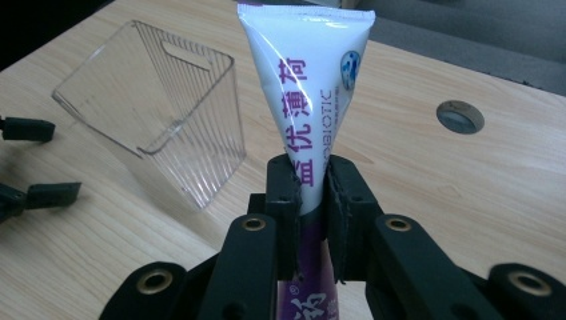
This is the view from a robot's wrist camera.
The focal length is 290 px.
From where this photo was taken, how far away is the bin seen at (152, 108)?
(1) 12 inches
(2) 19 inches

1

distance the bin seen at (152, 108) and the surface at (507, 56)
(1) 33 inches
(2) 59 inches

2

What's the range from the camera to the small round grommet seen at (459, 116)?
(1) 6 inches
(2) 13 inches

2

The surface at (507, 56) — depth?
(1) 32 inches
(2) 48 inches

2

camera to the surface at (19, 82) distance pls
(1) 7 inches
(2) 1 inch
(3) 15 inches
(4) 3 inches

3

